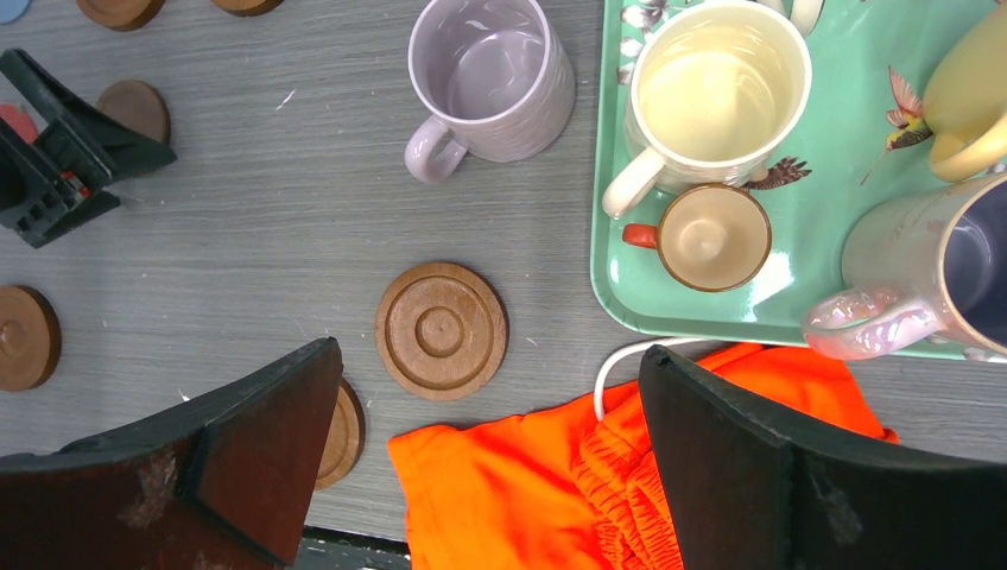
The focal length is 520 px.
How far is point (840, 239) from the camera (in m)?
0.336
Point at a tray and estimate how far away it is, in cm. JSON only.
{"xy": [872, 35], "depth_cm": 32.7}
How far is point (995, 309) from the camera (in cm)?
29.1
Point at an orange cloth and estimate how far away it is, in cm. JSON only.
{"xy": [533, 487], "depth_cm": 38.1}
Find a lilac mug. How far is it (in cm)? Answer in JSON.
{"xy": [491, 71], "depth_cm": 39.2}
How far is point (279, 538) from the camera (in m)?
0.108
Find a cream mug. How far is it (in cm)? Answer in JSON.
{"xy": [924, 252], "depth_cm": 23.5}
